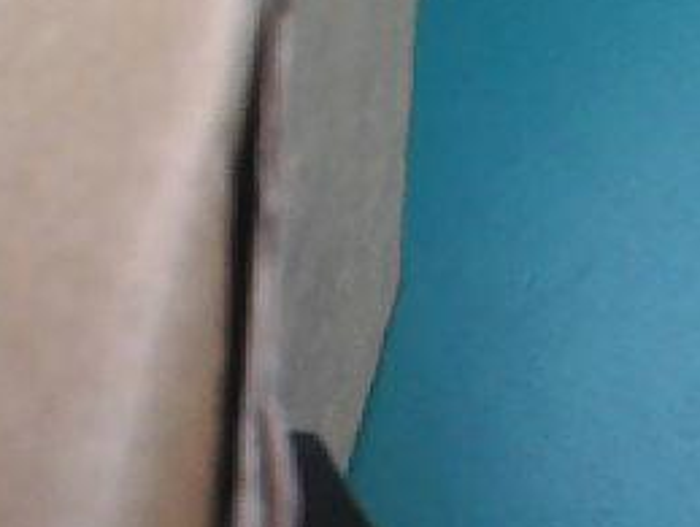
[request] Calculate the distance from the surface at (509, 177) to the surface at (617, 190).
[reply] about 20 mm
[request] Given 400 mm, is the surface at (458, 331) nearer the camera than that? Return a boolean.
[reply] true
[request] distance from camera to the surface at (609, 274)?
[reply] about 256 mm
